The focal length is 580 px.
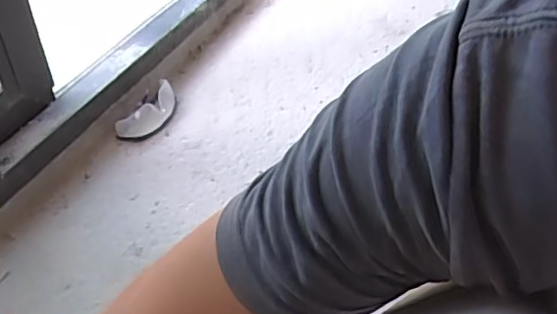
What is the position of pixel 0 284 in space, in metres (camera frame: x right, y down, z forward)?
(-0.373, 0.171, 0.781)

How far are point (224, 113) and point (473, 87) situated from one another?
871mm

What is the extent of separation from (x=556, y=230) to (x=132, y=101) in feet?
3.112

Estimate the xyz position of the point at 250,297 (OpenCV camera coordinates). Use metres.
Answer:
(-0.014, 0.071, 0.296)

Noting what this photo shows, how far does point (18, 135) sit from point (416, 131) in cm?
79.4

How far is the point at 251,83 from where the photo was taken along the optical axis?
3.692ft

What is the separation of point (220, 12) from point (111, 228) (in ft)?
1.966

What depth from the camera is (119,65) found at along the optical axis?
102.9 centimetres

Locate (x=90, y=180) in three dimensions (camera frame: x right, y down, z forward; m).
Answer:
(-0.300, 0.038, 0.931)

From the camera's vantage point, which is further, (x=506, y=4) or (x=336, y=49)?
(x=336, y=49)

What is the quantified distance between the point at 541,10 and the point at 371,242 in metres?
0.110

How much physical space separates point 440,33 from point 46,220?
0.760 m

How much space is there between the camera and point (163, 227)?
0.870 m

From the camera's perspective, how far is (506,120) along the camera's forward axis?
202mm

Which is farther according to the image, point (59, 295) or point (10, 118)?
point (10, 118)

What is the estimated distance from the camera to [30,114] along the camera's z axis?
90.9 centimetres

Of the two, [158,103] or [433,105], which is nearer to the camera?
[433,105]

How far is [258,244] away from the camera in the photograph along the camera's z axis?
290 mm

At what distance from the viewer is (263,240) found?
0.287 m

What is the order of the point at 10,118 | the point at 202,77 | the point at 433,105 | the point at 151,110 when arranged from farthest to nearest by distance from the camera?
the point at 202,77, the point at 151,110, the point at 10,118, the point at 433,105

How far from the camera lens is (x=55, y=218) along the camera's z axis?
0.864 m

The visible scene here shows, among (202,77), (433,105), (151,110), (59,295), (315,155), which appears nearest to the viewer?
(433,105)

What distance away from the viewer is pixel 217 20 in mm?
1256
